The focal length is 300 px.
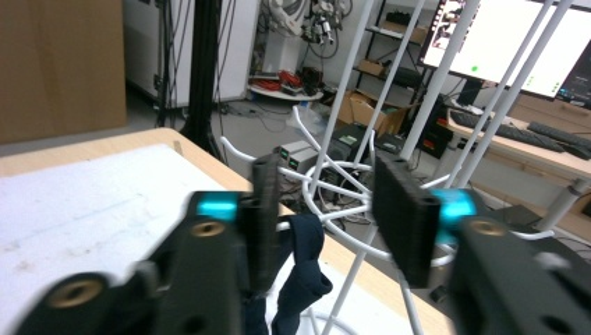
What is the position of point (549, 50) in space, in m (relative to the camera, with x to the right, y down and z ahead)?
(1.056, -0.481, 1.247)

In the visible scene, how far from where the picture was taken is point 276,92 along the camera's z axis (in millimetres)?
2867

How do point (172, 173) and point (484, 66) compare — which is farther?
point (484, 66)

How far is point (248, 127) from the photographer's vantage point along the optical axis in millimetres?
2337

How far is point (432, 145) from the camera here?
2587mm

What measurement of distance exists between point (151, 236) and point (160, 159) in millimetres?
193

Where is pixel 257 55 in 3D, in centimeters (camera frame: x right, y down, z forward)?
(-37.0, -108.7, 294.3)

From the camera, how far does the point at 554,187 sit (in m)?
1.501

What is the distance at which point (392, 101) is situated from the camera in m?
2.926

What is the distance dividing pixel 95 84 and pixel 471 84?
79.36 inches

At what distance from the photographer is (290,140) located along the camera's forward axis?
91.45 inches

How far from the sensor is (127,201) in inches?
17.01

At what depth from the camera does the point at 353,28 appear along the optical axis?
308.8 centimetres

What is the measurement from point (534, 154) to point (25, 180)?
142.8cm

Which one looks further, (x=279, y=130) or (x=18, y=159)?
(x=279, y=130)

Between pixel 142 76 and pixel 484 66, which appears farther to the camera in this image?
pixel 142 76

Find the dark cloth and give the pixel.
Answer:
[300,275]

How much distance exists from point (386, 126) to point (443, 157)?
0.889 meters
